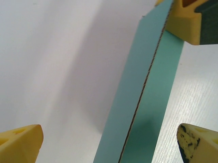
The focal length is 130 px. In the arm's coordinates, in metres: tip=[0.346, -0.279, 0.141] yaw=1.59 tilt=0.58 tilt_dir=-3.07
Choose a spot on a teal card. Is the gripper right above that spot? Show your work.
Teal card: at (146, 102)
Going straight down, the gripper lands at: (113, 111)
Error right in the image ≈ 0.029 m
Error up in the image ≈ 0.019 m
Image right, in the arm's axes = (cos(yaw), sin(yaw)) = (cos(1.59), sin(1.59)) = (-0.019, 1.000)
Image up, in the arm's axes = (-sin(yaw), cos(yaw)) = (-1.000, -0.019)
Move = error right * image right + error up * image up = 0.029 * (-0.019, 1.000) + 0.019 * (-1.000, -0.019) = (-0.020, 0.029) m
New position = tip + move = (0.346, -0.279) + (-0.020, 0.029) = (0.326, -0.250) m
Distance to move = sqrt((-0.020)^2 + 0.029^2) = 0.035 m
Lined up (within 0.02 m)? 0.035 >= 0.02, so no
